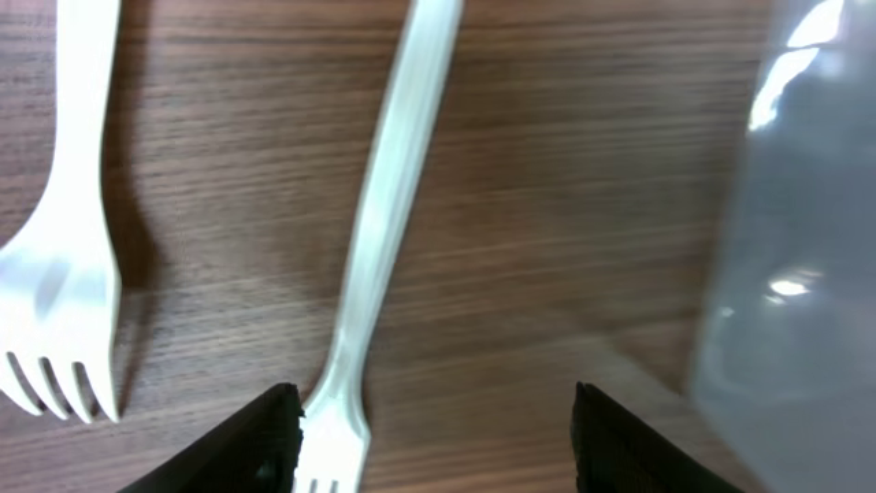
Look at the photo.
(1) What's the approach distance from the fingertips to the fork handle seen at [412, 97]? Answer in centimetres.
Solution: 3.7
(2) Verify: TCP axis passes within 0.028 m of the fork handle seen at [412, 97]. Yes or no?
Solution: no
